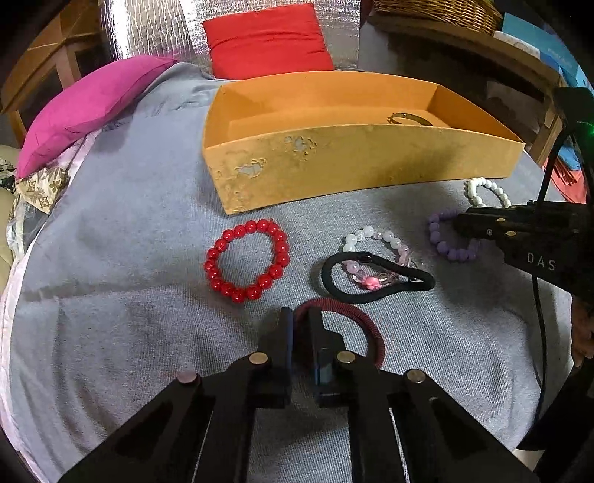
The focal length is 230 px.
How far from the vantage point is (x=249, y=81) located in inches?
9.19

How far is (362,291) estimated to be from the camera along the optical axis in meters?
0.132

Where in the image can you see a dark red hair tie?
(356, 327)

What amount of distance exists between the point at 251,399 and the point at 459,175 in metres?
0.254

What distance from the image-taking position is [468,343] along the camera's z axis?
0.105 m

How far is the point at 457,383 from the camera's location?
9.3 cm

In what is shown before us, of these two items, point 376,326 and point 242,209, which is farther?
point 242,209

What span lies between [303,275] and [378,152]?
0.348 feet

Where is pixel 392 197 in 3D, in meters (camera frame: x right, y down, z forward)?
(0.080, -0.048, 0.175)

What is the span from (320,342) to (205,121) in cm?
17.3

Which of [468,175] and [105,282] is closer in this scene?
[105,282]

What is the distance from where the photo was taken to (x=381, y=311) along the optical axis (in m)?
0.125

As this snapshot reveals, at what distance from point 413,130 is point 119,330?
0.854 ft

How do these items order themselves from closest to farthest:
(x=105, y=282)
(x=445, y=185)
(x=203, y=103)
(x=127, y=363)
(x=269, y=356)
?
(x=269, y=356) < (x=127, y=363) < (x=105, y=282) < (x=445, y=185) < (x=203, y=103)

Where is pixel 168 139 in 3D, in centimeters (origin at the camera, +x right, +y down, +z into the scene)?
(-19.9, -17.8, 27.9)

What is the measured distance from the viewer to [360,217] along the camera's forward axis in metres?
0.164

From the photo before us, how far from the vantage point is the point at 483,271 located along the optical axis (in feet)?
0.429

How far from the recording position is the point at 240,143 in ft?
0.414

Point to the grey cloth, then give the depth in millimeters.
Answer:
(111, 334), 119 millimeters
